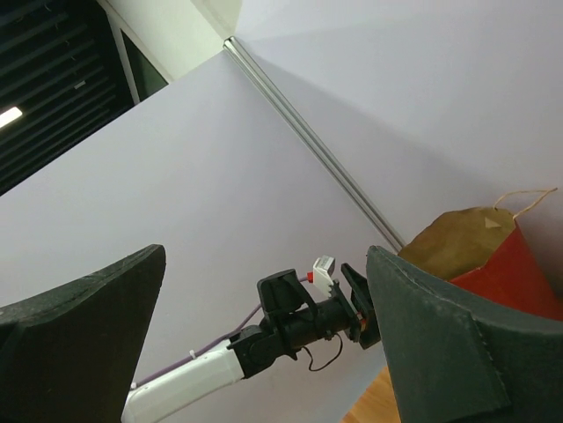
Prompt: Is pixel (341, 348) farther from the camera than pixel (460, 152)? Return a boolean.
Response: True

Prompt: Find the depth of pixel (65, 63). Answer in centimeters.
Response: Approximately 225.3 centimeters.

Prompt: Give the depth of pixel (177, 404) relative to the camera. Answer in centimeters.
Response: Approximately 50.0 centimeters.

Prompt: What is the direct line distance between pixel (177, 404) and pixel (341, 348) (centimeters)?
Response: Approximately 52.9 centimeters.

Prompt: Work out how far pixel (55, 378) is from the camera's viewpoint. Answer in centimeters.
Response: Approximately 7.8 centimeters.

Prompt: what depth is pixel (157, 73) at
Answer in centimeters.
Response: Approximately 219.7 centimeters.

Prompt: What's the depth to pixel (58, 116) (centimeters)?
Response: Approximately 260.2 centimeters.

